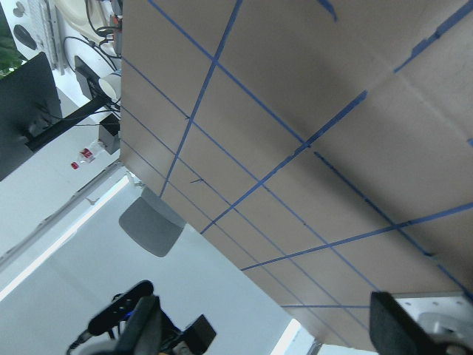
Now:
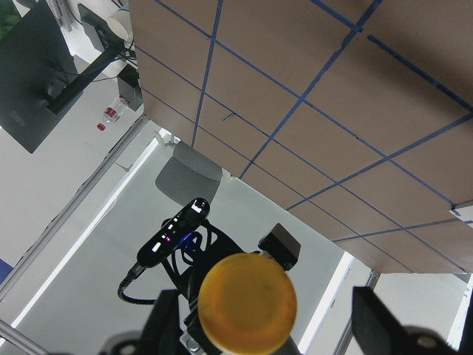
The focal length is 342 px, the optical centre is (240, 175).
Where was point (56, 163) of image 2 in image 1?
[22, 186]
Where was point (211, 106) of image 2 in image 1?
[182, 169]
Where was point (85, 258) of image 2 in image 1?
[32, 288]
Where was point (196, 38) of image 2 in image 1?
[176, 115]
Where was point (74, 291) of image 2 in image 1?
[13, 322]
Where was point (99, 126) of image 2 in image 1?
[73, 164]
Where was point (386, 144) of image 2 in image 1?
[328, 234]
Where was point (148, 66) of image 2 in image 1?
[130, 124]
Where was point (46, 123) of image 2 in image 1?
[21, 157]
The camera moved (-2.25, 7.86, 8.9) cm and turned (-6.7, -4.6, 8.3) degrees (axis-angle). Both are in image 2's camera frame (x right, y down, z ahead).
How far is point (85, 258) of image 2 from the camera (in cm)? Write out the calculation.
In image 1: (32, 288)
Lens distortion: small
With the camera's turn undone = (32, 288) rotated by (6.7, 4.6, -8.3) degrees = (88, 266)
Parallax in y = 266 - 258 = 8 px, too small to triangulate
Estimated depth: about 215.4 cm
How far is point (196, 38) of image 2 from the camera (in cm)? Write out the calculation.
In image 1: (176, 115)
Lens distortion: small
With the camera's turn undone = (176, 115) rotated by (6.7, 4.6, -8.3) degrees = (192, 82)
Parallax in y = 82 - 38 = 44 px
Pixels from centre = 82 - 175 = -93 px
Depth = (focal length * move down - pixels from centre * move ahead) / parallax = (342 * 7.86 - (-93) * 8.9) / 44 = (2688.12 - (-827.7)) / 44 = 3515.82 / 44 = 79.9 cm
